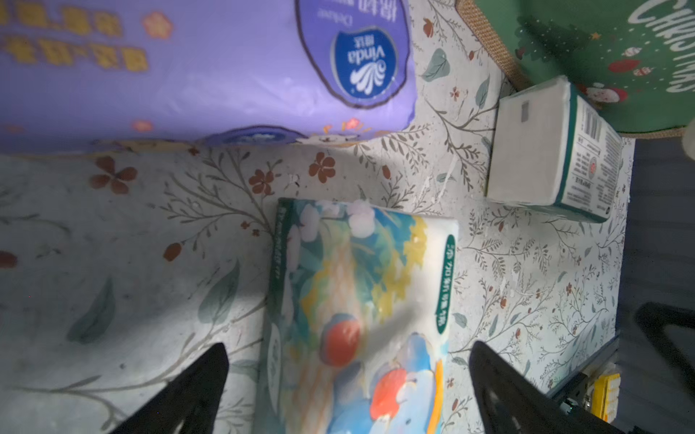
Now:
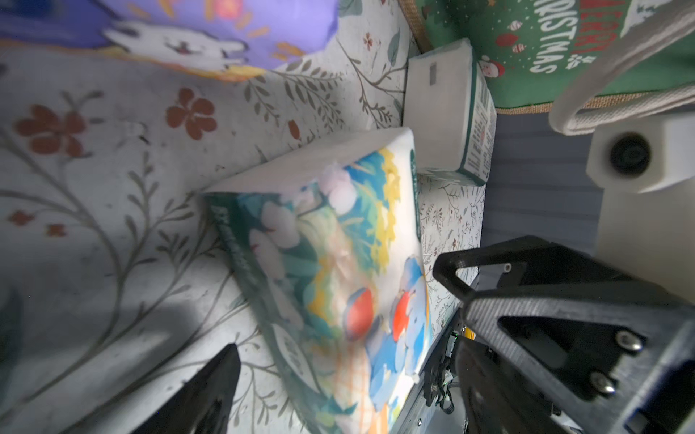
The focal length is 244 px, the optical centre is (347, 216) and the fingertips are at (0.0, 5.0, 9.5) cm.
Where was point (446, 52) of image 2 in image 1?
[540, 90]
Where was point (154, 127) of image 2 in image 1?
[302, 176]
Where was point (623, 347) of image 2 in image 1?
out of view
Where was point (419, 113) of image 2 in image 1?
[509, 149]
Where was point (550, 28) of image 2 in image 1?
[684, 47]
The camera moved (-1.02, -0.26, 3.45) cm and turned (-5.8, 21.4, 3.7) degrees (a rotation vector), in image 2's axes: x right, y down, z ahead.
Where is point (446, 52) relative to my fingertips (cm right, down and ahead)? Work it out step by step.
Match in image 1: (540, 90)
Lens distortion: small
Corrected for the turn = (540, 90) rotated by (5.8, -21.4, -3.7) degrees = (420, 76)
Shift in x = 420 − 446 = -26 px
Pixels from centre = 420 − 347 = 73 px
Depth = (focal length × move right − pixels from centre × move ahead) ÷ shift = (244 × (-1.02) − 73 × 3.45) ÷ (-26) = (-248.88 − 251.85) ÷ (-26) = -500.73 ÷ (-26) = 19.3 cm
Right of the camera ≈ 7.8 cm
Down from the camera ≈ -12.2 cm
From the fingertips = (right, down, depth) − fingertips = (7.8, -12.2, 19.3) − (0.0, 5.0, 9.5) = (7.8, -17.2, 9.8) cm
Between the fingers? no
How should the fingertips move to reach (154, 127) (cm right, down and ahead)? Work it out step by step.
Match in image 1: (302, 176)
Lens distortion: small
Corrected for the turn = (302, 176) rotated by (5.8, -21.4, -3.7) degrees = (189, 148)
Shift in x = 189 − 154 = 35 px
Pixels from centre = 189 − 347 = -158 px
Depth = (focal length × move right − pixels from centre × move ahead) ÷ shift = (244 × (-1.02) − (-158) × 3.45) ÷ 35 = (-248.88 − (-545.1)) ÷ 35 = 296.22 ÷ 35 = 8.5 cm
Right of the camera ≈ -6.7 cm
Down from the camera ≈ -2.9 cm
From the fingertips = (right, down, depth) − fingertips = (-6.7, -2.9, 8.5) − (0.0, 5.0, 9.5) = (-6.7, -7.9, -1.0) cm
Between the fingers? no
